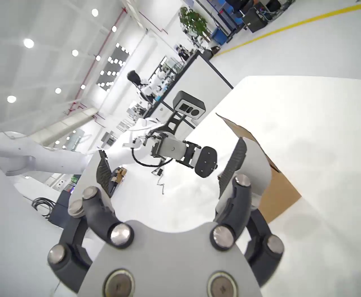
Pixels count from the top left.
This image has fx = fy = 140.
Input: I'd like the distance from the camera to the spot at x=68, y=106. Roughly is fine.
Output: 5.6 m
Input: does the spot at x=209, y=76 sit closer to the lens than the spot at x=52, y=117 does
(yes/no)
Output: yes
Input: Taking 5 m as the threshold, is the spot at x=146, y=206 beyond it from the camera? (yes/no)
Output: no
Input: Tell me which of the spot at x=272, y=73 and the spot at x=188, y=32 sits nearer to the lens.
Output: the spot at x=272, y=73
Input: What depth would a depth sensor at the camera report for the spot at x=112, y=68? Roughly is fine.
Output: 5.6 m
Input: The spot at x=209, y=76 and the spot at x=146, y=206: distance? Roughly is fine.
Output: 2.1 m
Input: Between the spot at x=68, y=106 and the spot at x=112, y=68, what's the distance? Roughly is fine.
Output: 2.5 m
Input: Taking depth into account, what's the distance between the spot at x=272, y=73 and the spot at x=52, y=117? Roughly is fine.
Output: 7.1 m
